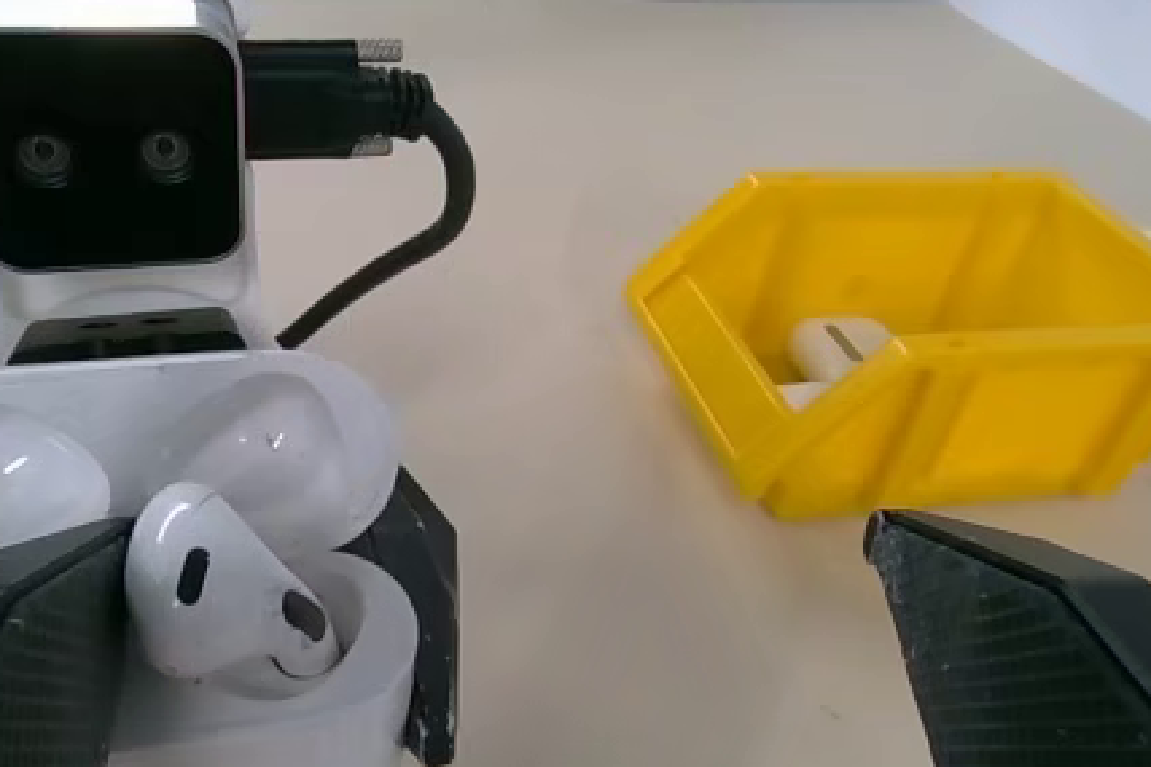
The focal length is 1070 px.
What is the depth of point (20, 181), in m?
0.156
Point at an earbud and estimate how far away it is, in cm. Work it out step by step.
Position in the image: (216, 604)
Edge pixels: (154, 666), (273, 552)
Apparent span = √((273 − 154)² + (666 − 552)²) = 165 px
Actual span ≈ 1.5 cm
Distance = focal length × actual span ÷ apparent span = 1070 × 1.5 ÷ 165 = 9.7 cm
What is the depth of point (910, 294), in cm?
42.8
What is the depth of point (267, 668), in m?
0.101
